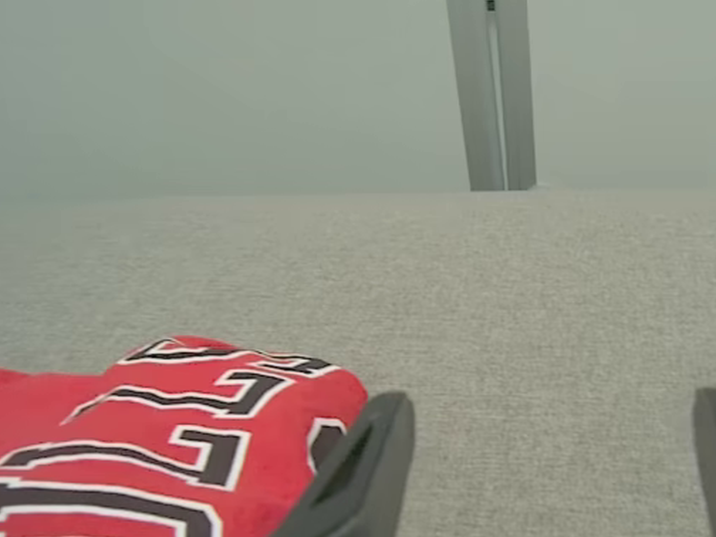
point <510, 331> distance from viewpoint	30 centimeters
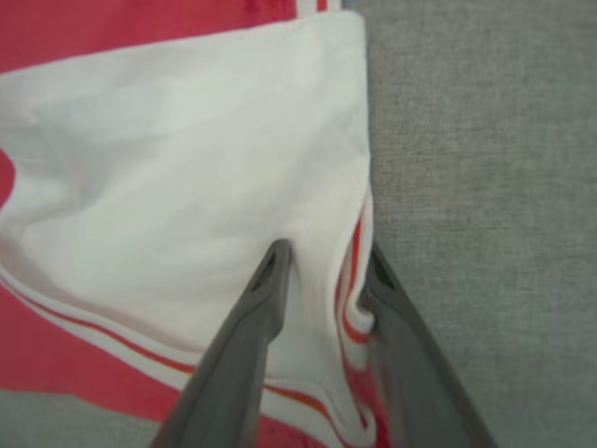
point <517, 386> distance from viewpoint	9 centimeters
